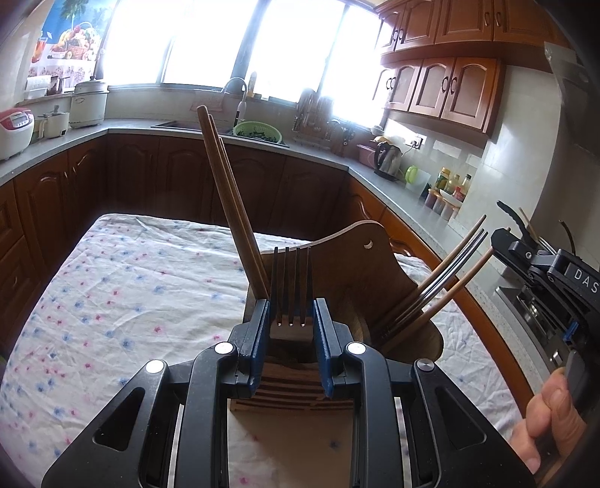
How long would a straight line from the point at (414,177) to the point at (159,189) be?
A. 104 inches B. 56 inches
=> B
depth from camera for the point at (437,274)
A. 11 inches B. 4 inches C. 7 inches D. 2 inches
=> C
What's the depth to the point at (418,268)?
A. 78 inches B. 32 inches C. 50 inches D. 20 inches
=> D
Depth to the point at (414,177), please.
A. 200 inches B. 21 inches C. 94 inches D. 44 inches
=> D
Which lies at a shorter distance from the camera: the point at (120,201) or the point at (248,75)?
A. the point at (248,75) B. the point at (120,201)
=> B
What depth would a depth sensor at the camera report for the point at (159,189)?
A. 45 inches B. 80 inches C. 25 inches D. 14 inches
=> A
What's the spatial distance between the point at (248,75) and the point at (120,201)?
A. 52 inches B. 73 inches C. 26 inches D. 37 inches
=> A
